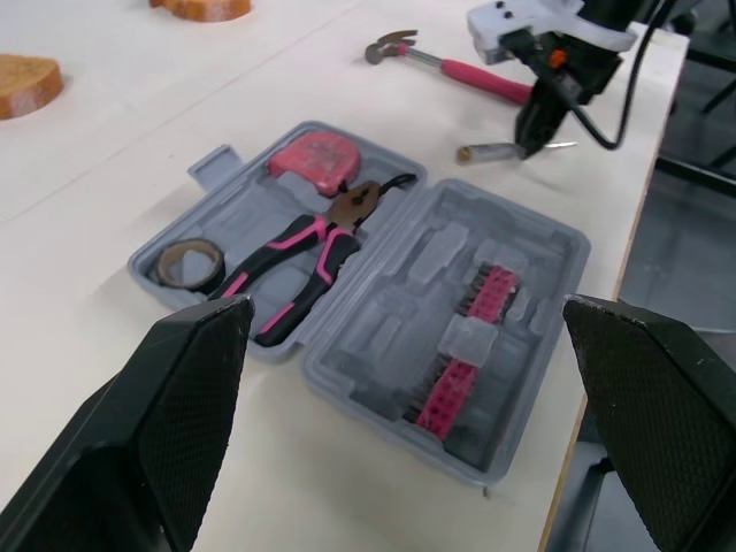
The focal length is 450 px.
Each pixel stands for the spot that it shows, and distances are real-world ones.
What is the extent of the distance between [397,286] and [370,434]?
95 mm

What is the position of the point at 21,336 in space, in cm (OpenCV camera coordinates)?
(-21.0, 3.6, 26.1)

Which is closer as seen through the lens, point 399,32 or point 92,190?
point 92,190

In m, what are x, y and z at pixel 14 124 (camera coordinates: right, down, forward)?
(-0.318, -0.132, 0.387)

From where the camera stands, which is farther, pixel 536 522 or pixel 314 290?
pixel 314 290

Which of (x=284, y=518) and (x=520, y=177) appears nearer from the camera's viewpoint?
(x=284, y=518)

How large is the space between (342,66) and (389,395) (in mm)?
377

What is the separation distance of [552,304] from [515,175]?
0.143 meters

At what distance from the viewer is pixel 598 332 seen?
0.298 feet

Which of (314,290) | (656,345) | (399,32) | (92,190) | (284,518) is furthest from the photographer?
(399,32)

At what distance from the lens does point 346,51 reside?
1.656ft

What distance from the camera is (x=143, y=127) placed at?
0.395 metres

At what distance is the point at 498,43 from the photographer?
31.5 centimetres

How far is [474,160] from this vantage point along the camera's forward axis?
39.3 cm

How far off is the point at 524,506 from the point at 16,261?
0.346 metres

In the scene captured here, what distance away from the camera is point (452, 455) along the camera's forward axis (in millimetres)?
234

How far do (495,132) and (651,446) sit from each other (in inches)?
15.63

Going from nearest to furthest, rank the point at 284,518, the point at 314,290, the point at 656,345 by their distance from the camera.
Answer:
the point at 656,345
the point at 284,518
the point at 314,290

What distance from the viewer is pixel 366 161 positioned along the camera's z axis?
1.216 feet

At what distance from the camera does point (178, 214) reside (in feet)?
1.084

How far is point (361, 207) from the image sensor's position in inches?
13.01

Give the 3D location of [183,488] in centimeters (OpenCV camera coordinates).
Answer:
(-2.9, 3.2, 6.7)

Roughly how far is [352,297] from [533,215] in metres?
0.154
